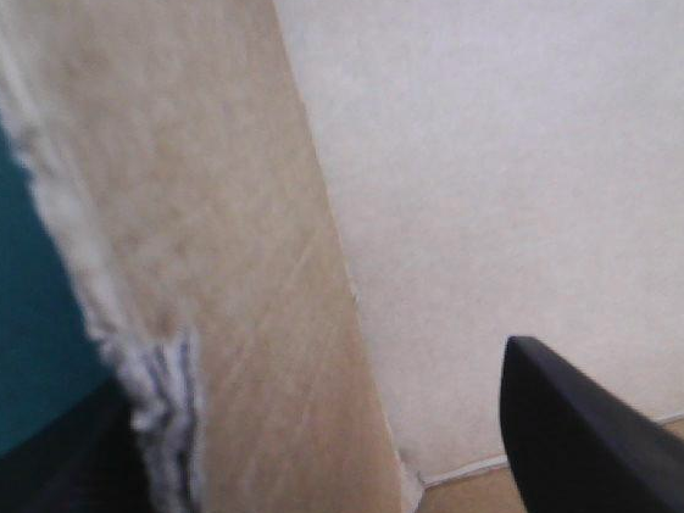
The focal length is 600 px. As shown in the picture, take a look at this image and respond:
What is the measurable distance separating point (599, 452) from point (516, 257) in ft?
0.339

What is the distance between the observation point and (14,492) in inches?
2.77

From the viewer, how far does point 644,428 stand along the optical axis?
85mm

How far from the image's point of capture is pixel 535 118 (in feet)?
0.555

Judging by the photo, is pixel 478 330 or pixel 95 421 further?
pixel 478 330

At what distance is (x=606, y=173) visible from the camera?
0.175m

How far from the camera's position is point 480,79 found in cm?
16.5

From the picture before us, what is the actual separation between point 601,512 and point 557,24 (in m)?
0.128

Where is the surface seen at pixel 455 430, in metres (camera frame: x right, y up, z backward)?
(0.036, -0.055, -0.196)

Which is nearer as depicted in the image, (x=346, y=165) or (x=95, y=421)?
(x=95, y=421)

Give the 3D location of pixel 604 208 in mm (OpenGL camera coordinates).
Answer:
(77, 14, -178)

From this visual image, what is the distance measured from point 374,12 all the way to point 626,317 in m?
0.119

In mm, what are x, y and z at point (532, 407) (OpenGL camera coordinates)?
(32, -26, -105)

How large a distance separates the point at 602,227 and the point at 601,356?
0.042 metres

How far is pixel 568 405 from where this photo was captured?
0.092 m

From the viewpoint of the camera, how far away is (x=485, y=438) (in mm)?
198

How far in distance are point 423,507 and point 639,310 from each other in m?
0.093

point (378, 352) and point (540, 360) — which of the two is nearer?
point (540, 360)

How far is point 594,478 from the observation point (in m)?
0.084

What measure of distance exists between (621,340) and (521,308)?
3.4cm

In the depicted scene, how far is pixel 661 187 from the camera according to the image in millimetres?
178
